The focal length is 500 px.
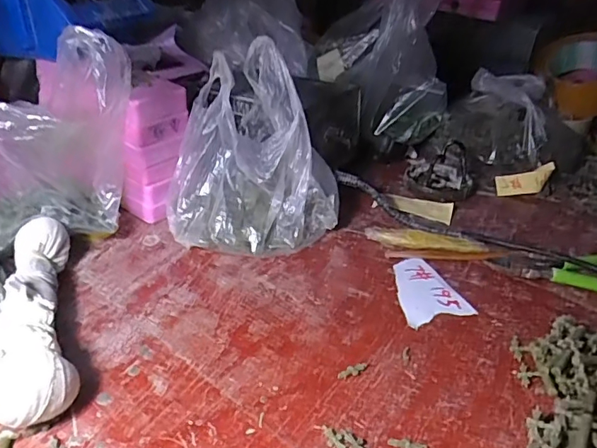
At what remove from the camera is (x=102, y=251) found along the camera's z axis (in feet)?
1.299

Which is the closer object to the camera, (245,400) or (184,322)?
(245,400)

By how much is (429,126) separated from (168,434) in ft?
1.513

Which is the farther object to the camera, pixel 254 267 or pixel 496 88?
pixel 496 88

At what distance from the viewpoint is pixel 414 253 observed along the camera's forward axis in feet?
1.391

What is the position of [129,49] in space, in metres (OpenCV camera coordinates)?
(-0.158, -0.163, 0.462)

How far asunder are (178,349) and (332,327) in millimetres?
104

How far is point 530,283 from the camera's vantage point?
0.400m

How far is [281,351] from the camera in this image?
321mm

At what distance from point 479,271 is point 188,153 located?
0.847ft

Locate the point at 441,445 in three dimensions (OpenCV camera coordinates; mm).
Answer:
(78, 121, 271)

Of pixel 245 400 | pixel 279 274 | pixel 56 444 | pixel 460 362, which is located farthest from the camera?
pixel 279 274

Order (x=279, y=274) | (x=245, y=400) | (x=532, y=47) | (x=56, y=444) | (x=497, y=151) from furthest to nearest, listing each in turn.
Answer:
(x=532, y=47) > (x=497, y=151) > (x=279, y=274) > (x=245, y=400) > (x=56, y=444)

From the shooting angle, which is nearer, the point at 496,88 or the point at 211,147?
the point at 211,147

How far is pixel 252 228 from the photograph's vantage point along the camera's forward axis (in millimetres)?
403

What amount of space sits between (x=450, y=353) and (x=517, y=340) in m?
0.052

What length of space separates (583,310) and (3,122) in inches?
16.86

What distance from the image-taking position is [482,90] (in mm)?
575

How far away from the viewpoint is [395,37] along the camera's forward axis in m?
0.484

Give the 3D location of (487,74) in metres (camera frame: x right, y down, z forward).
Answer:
(0.210, -0.166, 0.557)

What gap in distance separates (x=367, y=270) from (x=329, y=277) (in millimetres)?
34

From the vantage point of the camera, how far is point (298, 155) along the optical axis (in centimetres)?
39.5

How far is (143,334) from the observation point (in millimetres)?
324
